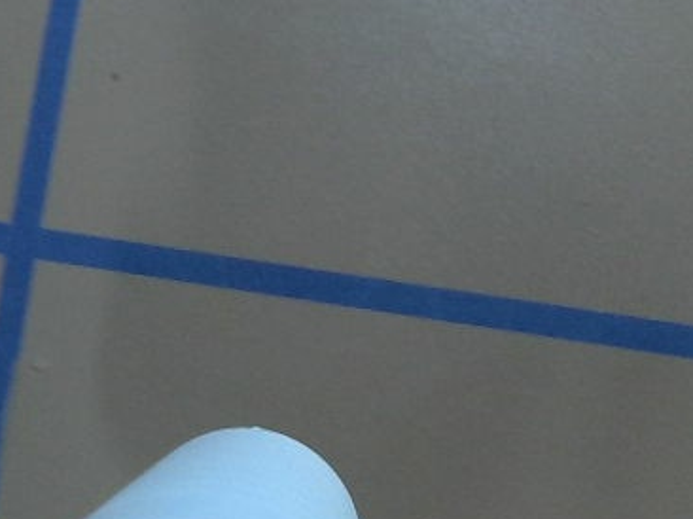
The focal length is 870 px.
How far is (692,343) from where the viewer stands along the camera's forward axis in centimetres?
27.2

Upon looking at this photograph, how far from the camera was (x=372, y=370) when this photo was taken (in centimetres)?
27.4

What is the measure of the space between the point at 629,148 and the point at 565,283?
48 millimetres

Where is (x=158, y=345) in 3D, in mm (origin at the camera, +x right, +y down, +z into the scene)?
(-60, 27, 276)

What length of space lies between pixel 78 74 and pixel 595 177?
0.171m

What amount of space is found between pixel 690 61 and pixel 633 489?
0.135m

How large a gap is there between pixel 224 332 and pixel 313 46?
0.097 meters

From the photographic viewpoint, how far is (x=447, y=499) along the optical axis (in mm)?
269

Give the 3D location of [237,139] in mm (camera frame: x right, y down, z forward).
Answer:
(-35, -39, 282)

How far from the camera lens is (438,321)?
0.275 meters

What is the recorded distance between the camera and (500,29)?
0.283 metres

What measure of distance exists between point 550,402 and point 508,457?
21 millimetres

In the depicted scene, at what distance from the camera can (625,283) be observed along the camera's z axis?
0.901 feet

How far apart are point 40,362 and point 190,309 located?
5.1cm

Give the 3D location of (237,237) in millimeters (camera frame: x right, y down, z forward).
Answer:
(-35, -7, 279)

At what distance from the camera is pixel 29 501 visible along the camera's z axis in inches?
10.71

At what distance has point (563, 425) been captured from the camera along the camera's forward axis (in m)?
0.271

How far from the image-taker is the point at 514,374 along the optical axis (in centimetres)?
27.3
